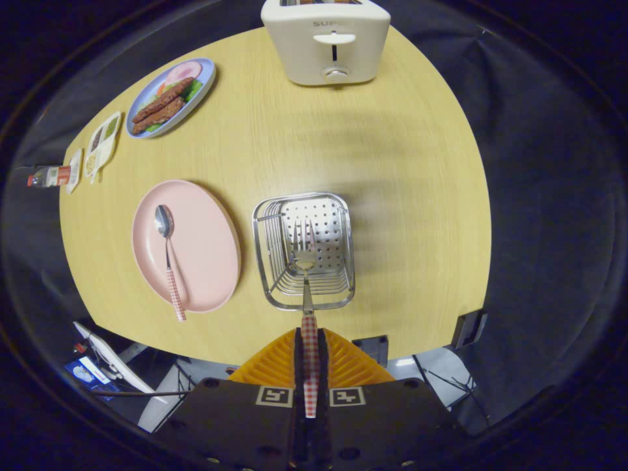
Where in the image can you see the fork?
[306,288]

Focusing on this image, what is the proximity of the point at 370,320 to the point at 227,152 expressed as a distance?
327 mm

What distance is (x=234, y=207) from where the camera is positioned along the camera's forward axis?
255 mm

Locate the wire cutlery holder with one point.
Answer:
(273, 216)

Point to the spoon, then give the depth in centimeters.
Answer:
(169,258), 25.9 centimeters

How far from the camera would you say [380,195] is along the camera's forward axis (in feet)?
0.796

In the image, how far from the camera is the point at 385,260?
251 millimetres

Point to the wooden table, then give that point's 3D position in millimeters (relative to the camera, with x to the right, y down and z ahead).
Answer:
(404, 196), at (112, -56, 241)

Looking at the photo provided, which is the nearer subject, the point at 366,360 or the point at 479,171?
the point at 366,360

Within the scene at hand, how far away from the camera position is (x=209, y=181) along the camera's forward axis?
0.251m

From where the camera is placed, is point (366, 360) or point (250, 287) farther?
point (250, 287)

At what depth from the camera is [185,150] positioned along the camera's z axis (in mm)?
246

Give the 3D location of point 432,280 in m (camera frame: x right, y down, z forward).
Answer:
(0.163, 0.070, 0.251)

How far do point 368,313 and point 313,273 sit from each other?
0.100 m

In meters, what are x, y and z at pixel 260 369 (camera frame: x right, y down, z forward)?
(-0.027, 0.075, 0.080)

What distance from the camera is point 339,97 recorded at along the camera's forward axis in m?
0.226

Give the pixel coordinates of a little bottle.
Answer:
[50, 176]

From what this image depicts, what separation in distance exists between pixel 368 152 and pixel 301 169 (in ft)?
0.287

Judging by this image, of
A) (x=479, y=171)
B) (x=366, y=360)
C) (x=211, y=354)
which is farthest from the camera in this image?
(x=211, y=354)

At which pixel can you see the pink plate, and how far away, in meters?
(208, 242), 0.260 meters

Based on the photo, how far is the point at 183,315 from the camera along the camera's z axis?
0.247 metres

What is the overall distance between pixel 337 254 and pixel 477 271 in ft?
0.737

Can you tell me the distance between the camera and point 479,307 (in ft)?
0.831
